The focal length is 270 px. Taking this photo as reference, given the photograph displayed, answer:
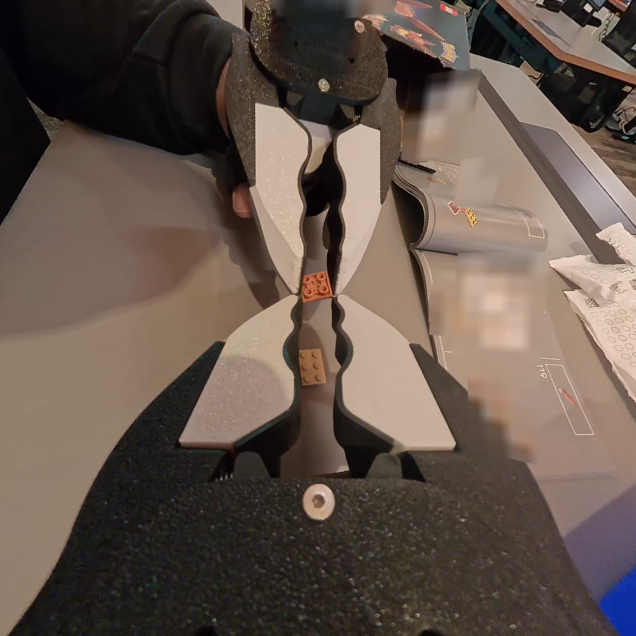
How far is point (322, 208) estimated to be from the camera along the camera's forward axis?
19.5cm

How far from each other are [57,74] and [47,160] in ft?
0.204

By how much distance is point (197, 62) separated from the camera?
0.192 metres

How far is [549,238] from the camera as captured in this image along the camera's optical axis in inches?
12.57

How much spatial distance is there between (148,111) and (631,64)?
3.399 metres

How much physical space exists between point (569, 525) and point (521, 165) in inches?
17.37

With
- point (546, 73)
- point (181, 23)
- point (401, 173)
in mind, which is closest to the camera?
point (181, 23)

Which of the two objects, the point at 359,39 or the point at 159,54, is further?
the point at 159,54

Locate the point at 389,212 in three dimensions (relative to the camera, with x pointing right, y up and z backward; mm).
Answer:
(73, 108, -274)

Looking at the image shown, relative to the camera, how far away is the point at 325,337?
19.4 cm

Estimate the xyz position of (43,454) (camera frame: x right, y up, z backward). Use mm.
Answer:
(-134, -66, -130)

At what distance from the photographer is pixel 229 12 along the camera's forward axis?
1.351 feet

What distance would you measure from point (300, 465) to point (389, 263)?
177 mm

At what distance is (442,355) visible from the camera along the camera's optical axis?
20.5cm

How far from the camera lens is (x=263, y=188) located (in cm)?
12.8

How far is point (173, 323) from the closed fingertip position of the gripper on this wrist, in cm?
9.9

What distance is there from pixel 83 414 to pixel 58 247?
4.64 inches

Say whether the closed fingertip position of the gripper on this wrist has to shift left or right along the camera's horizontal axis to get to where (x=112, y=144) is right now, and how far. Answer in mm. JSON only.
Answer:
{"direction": "left", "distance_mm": 179}

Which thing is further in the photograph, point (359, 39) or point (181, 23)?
point (181, 23)

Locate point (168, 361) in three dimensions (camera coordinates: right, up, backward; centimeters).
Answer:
(-9.1, -2.6, -16.2)

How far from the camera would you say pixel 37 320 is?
157mm

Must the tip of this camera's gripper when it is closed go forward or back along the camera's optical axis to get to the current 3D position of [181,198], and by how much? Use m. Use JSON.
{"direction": "forward", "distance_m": 0.079}

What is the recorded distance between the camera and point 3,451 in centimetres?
12.7

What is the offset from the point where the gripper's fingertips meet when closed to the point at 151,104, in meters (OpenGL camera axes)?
(-0.129, 0.157, -0.064)

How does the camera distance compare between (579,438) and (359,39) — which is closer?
(359,39)

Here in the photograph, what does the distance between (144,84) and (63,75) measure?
0.063 m

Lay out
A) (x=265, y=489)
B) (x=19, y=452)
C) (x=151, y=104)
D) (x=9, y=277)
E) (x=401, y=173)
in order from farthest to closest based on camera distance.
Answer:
1. (x=401, y=173)
2. (x=151, y=104)
3. (x=9, y=277)
4. (x=19, y=452)
5. (x=265, y=489)
